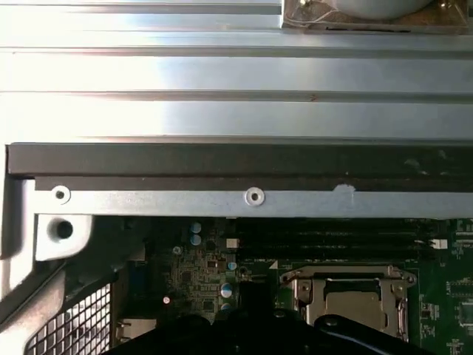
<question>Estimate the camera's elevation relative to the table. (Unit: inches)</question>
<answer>9.6 inches</answer>
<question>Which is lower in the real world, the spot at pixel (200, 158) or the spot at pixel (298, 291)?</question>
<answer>the spot at pixel (298, 291)</answer>
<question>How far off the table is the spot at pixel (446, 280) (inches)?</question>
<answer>0.8 inches</answer>
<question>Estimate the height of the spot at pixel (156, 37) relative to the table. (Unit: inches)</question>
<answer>0.0 inches</answer>
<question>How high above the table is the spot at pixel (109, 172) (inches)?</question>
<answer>6.7 inches</answer>
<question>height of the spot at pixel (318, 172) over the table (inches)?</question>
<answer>6.7 inches</answer>
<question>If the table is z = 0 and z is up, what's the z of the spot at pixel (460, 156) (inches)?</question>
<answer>6.7 inches</answer>
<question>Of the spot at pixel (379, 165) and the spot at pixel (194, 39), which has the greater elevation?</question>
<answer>the spot at pixel (379, 165)</answer>
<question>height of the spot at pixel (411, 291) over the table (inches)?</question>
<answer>0.8 inches</answer>
